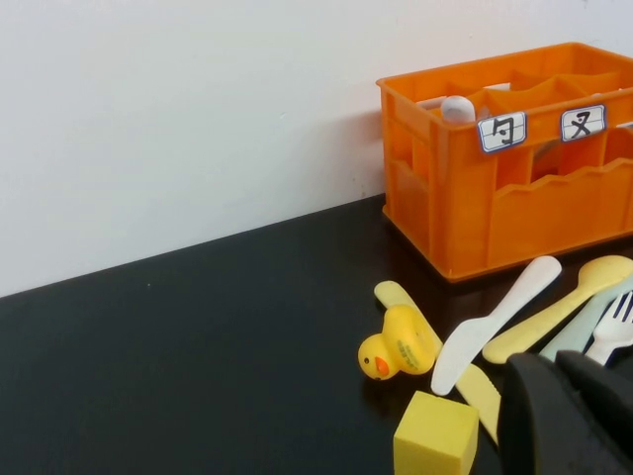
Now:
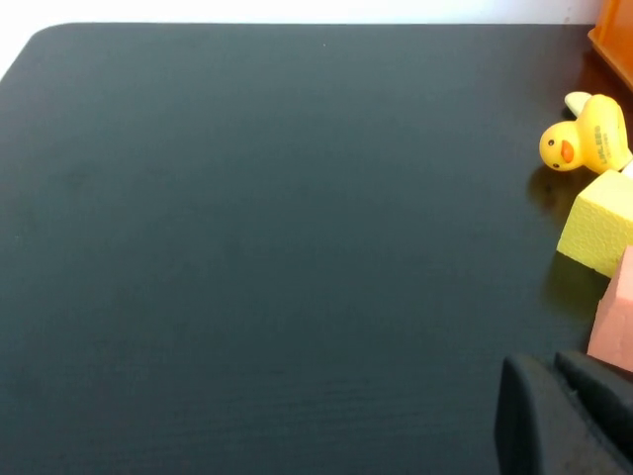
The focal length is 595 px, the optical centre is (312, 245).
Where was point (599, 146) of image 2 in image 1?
[406, 358]
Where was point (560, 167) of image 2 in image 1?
[381, 379]
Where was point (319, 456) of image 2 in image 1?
out of view
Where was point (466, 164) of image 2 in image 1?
[301, 397]
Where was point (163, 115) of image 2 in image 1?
out of view
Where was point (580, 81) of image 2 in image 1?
[384, 264]
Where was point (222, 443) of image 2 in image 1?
out of view
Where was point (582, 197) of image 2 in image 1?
[398, 436]
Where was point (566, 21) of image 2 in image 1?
[363, 195]
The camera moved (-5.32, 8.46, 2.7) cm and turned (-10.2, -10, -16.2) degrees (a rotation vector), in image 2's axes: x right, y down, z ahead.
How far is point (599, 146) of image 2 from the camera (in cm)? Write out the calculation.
Match in image 1: (406, 358)
Lens distortion: small
Corrected for the turn = (406, 358) rotated by (10.2, 10, 16.2) degrees = (490, 291)
Parallax in y = 291 - 146 = 145 px
Pixels from centre = 291 - 245 = 46 px
Depth = (focal length * move down - pixels from centre * move ahead) / parallax = (595 * 8.46 - 46 * 2.7) / 145 = (5033.7 - 124.2) / 145 = 4909.5 / 145 = 33.9 cm
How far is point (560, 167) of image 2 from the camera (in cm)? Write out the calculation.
Match in image 1: (381, 379)
Lens distortion: small
Corrected for the turn = (381, 379) rotated by (10.2, 10, 16.2) degrees = (459, 303)
Parallax in y = 303 - 167 = 136 px
Pixels from centre = 303 - 245 = 58 px
Depth = (focal length * move down - pixels from centre * move ahead) / parallax = (595 * 8.46 - 58 * 2.7) / 136 = (5033.7 - 156.6) / 136 = 4877.1 / 136 = 35.9 cm
